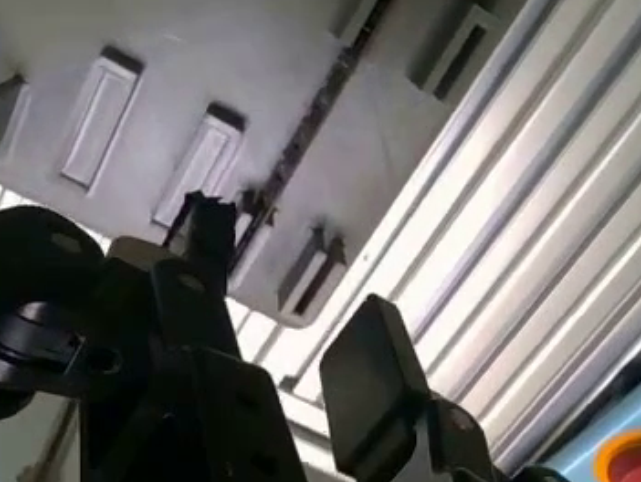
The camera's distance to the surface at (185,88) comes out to 11.7 in.
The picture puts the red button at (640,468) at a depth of 13.1 in.
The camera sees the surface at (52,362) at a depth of 3.8 in.
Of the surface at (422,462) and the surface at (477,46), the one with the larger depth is the surface at (477,46).
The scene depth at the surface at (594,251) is 13.5 in.
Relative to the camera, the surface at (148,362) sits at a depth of 3.9 in.
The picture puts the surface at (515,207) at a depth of 13.1 in.
